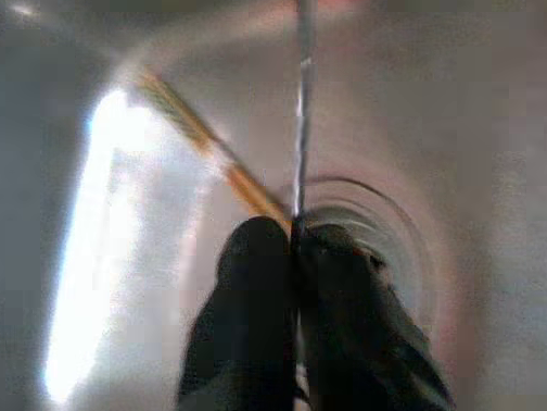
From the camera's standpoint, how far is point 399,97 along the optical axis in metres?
0.216

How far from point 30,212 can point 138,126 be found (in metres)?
0.087

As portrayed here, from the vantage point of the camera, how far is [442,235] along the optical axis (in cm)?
21.1

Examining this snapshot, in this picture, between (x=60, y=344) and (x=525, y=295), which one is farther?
(x=60, y=344)

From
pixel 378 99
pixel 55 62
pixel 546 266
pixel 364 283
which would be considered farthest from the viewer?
pixel 55 62

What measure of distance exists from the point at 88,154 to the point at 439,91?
0.217 m

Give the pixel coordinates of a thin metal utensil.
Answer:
(304, 83)

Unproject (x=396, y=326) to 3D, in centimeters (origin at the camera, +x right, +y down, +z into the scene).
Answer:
(1.8, 1.8, 6.6)

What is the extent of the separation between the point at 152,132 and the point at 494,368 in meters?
0.231

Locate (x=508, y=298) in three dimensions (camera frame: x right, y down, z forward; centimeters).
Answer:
(10.0, 4.0, 19.2)

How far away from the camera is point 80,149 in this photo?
286 millimetres

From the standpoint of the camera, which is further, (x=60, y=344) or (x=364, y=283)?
(x=60, y=344)

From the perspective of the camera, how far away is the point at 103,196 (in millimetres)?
294

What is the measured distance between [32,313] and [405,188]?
0.782ft

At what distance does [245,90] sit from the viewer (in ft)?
0.845

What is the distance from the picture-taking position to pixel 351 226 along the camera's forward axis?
0.230m

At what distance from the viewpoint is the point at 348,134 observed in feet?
0.745

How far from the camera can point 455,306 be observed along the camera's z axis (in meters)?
0.204
